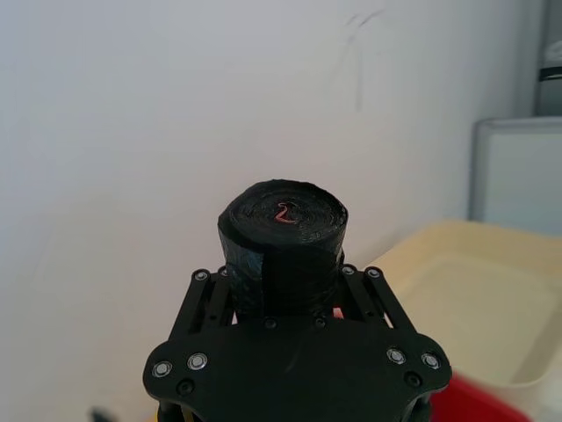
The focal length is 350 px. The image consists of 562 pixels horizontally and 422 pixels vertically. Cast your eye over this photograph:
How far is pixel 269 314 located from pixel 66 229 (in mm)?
250

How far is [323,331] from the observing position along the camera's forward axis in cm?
11.6

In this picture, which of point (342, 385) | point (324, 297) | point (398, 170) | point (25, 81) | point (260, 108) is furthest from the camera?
point (398, 170)

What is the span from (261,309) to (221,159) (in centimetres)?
26.8

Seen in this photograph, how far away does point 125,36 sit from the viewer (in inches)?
11.26

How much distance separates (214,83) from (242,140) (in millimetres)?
67

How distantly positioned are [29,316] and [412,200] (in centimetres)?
62.1

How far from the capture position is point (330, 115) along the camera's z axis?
1.514ft

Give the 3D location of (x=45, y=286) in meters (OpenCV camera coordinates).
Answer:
(-0.206, 0.064, 0.300)

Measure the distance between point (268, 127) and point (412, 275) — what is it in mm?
413

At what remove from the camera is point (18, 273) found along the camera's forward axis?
28.5 centimetres

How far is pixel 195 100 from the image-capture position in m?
0.34

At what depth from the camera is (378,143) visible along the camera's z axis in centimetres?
55.4

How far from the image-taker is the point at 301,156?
1.469 feet

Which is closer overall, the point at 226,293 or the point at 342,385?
the point at 342,385

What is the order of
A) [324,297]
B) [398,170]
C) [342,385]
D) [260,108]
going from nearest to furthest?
[342,385]
[324,297]
[260,108]
[398,170]

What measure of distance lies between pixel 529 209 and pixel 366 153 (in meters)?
0.53

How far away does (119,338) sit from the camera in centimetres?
34.9

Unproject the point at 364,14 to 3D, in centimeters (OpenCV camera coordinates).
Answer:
(11.3, -26.4, 45.7)

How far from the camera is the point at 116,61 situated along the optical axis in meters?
0.29

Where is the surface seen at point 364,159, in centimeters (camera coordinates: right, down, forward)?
(13.2, -8.2, 53.8)

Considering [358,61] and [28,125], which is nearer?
[28,125]

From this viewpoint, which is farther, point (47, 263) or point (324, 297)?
point (47, 263)
